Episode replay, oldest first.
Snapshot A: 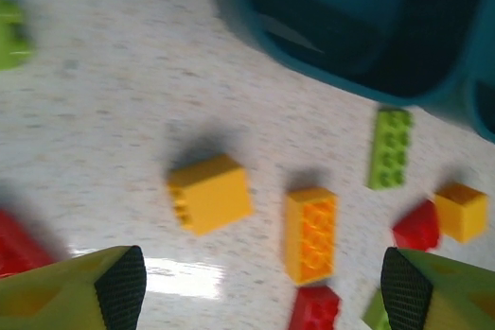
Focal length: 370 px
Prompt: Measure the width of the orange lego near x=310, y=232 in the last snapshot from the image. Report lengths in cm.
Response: 3.8

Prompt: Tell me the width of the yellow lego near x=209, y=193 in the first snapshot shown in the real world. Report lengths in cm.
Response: 4.4

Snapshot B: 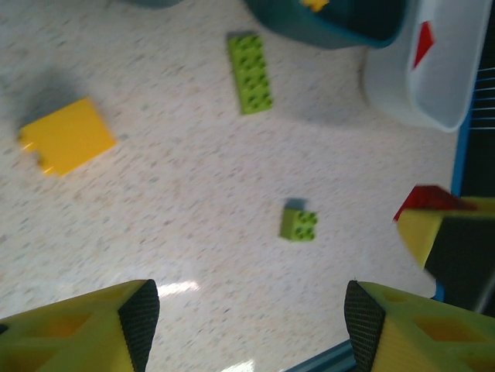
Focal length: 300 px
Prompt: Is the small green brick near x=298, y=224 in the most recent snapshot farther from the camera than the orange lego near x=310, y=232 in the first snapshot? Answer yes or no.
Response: yes

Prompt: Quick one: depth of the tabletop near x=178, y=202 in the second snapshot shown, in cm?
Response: 24.5

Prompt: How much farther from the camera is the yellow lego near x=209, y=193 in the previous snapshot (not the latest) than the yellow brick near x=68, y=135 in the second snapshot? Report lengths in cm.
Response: 3.9

